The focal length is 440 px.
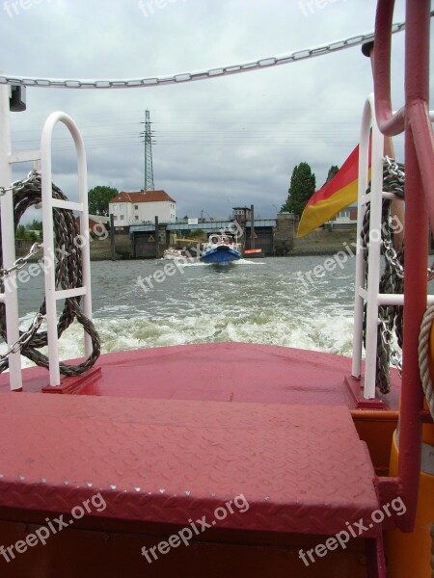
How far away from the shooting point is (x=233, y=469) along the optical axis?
1.15m

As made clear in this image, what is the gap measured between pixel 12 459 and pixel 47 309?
3.51 ft

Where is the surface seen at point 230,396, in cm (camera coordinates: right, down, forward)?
(7, 55, 224)

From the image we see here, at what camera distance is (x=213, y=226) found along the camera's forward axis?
203 feet

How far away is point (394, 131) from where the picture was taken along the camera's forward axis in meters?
1.03

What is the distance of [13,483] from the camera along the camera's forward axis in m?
1.10

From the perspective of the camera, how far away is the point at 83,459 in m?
1.21

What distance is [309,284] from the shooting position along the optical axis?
56.2 feet

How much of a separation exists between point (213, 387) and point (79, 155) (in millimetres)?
1523

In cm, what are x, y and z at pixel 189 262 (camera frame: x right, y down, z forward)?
(-271, -261, 4297)

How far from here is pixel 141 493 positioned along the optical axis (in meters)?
1.05

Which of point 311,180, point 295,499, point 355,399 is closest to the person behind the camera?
point 295,499

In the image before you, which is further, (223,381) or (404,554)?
(223,381)

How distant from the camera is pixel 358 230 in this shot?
2.04 metres

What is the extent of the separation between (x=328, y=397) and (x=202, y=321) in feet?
21.3

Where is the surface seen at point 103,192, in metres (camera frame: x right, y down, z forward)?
(-19.09, -16.33, 73.50)

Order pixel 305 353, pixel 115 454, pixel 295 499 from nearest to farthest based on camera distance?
pixel 295 499 < pixel 115 454 < pixel 305 353

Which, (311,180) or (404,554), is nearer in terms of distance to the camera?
(404,554)

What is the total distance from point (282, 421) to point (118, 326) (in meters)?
7.06

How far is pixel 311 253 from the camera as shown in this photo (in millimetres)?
54000

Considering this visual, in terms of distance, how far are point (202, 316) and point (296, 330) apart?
236 cm

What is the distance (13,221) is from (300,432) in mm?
1725

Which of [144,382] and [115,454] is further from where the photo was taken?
[144,382]
